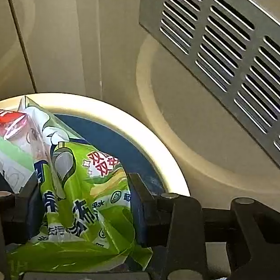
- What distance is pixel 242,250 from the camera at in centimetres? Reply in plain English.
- 7.7 centimeters from the camera.
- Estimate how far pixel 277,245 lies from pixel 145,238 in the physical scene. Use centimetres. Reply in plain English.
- That's roughly 4.1 centimeters.
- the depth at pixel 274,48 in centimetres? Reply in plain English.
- Around 16.0 centimeters.
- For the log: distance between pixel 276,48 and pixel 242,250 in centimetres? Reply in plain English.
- About 11.9 centimeters apart.
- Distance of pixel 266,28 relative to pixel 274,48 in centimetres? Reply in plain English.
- 1.1 centimeters
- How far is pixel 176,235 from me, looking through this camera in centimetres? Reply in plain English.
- Around 7.8 centimeters.
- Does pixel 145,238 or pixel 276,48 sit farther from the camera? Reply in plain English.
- The farther one is pixel 276,48.
